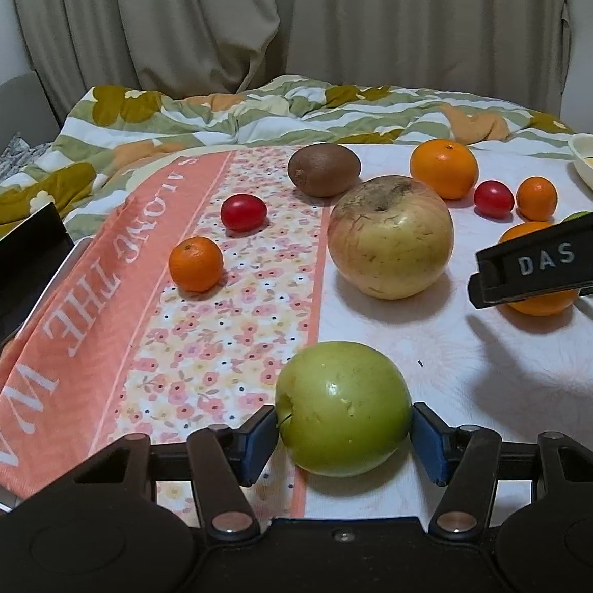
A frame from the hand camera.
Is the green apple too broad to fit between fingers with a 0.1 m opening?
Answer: no
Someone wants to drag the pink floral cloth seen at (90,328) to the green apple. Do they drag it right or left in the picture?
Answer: right
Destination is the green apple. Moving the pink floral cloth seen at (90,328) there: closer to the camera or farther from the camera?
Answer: closer
